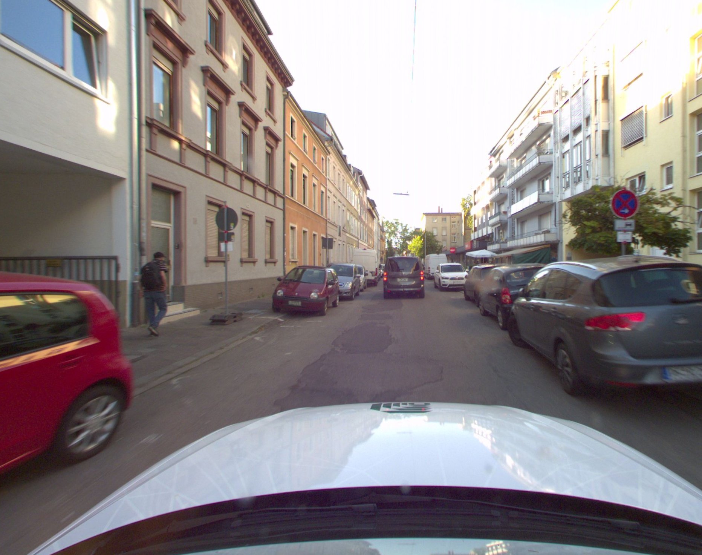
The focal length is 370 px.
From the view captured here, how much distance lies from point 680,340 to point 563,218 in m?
8.85

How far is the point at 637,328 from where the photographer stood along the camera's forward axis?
11.0 feet

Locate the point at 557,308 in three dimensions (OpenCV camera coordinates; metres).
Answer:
(2.61, 0.39, 4.31)

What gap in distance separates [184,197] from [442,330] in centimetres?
798

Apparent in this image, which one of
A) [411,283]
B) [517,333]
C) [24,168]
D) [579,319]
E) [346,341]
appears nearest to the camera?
[579,319]

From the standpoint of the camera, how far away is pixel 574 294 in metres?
3.96

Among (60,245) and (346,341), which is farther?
(60,245)

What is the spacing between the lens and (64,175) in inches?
352

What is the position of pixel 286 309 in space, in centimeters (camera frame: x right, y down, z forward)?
(-177, 90, 1100)

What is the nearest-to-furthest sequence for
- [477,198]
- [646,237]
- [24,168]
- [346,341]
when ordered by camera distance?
[346,341] → [24,168] → [646,237] → [477,198]

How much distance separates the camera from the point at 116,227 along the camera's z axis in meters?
8.76

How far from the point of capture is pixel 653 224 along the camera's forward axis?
8699 millimetres

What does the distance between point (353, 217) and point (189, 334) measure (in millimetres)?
37774

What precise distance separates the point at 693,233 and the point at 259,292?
17.0m

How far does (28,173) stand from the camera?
347 inches

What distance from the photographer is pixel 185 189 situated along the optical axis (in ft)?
35.7

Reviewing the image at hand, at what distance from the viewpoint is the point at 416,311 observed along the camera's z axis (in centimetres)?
1163

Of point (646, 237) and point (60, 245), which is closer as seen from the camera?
point (60, 245)

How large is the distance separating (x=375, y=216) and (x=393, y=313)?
69038 millimetres

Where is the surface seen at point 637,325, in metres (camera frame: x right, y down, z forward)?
(2.86, 0.47, 3.33)

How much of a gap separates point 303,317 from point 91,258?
5.16m

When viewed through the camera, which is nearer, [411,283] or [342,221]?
[411,283]

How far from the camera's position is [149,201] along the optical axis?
31.3 feet
